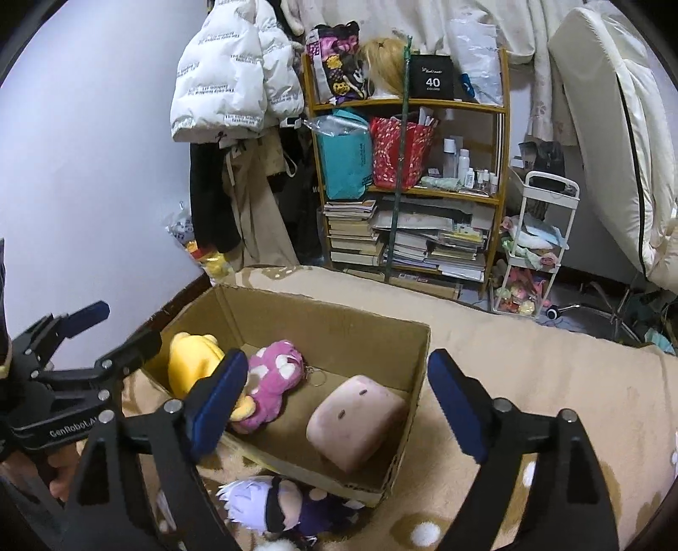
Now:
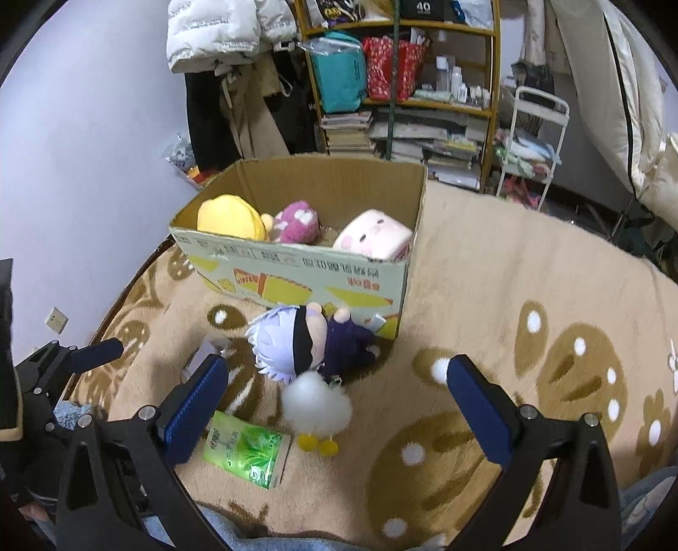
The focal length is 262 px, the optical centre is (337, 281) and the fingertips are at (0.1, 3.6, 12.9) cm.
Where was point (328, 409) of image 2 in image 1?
out of view
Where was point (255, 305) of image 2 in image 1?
[232, 450]
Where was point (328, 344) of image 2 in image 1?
[302, 517]
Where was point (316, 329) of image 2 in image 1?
[290, 506]
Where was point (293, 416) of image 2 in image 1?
out of view
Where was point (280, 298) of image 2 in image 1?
[258, 456]
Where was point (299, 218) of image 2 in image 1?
[280, 370]
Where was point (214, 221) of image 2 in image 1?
[182, 370]
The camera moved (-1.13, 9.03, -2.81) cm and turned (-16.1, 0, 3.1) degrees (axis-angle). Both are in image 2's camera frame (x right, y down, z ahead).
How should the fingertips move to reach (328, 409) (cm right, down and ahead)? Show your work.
Same point in image 1: out of view, so can't triangulate
Depth by eye ≈ 18.1 cm
Right of the camera ≈ -0.7 cm
Down from the camera ≈ 9.7 cm
From the fingertips = (right, down, depth) - fingertips = (-0.7, 9.7, 18.1) - (0.1, 3.6, 12.9) = (-0.8, 6.1, 5.2) cm
Between the fingers? no
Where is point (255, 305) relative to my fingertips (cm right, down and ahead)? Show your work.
Same point in image 1: (232, 450)
Lens distortion: too large to triangulate
Depth by eye ≈ 29.1 cm
Right of the camera ≈ -9.4 cm
Down from the camera ≈ 2.8 cm
From the fingertips = (right, down, depth) - fingertips = (-9.4, 2.8, 29.1) - (0.1, 3.6, 12.9) = (-9.5, -0.8, 16.2) cm
Between the fingers? no
